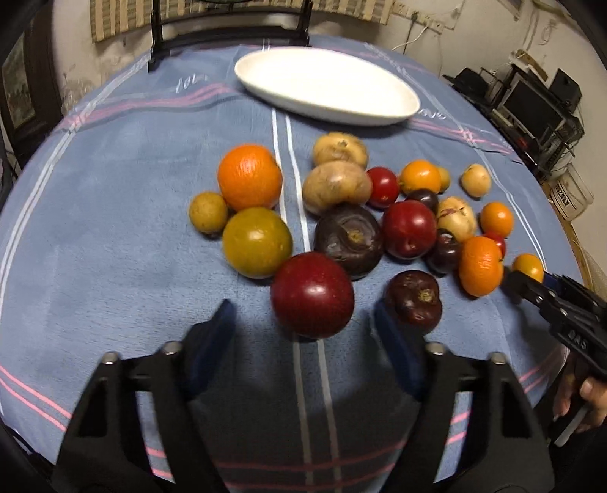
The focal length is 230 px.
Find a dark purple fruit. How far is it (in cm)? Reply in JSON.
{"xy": [414, 299], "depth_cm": 11.7}
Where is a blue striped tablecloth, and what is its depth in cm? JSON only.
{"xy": [113, 227], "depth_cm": 13.2}
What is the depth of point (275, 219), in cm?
11.6
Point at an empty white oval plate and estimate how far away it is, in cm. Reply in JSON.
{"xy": [326, 87], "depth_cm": 27.7}
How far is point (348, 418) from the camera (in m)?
0.094
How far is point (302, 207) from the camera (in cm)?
16.5
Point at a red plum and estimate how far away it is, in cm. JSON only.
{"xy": [312, 294], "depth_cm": 9.5}
